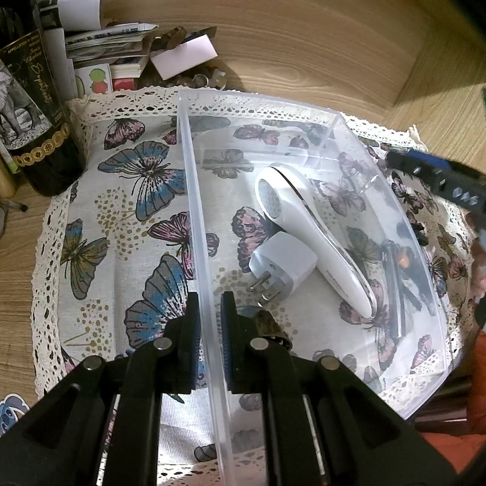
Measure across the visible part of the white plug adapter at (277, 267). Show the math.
Real span ≈ 3.7 cm
Endpoints: (257, 246), (297, 287)
Span in the image = √((297 − 257)² + (287 − 246)²) = 57 px
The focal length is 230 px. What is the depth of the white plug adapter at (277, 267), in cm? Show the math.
Depth = focal length × real span / span in the image = 230 × 3.7 / 57 = 14.9 cm
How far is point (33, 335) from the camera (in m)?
0.129
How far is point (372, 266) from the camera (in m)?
0.187
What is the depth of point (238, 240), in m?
0.183
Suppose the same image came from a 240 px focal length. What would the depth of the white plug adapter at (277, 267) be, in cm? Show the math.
Depth = focal length × real span / span in the image = 240 × 3.7 / 57 = 15.6 cm
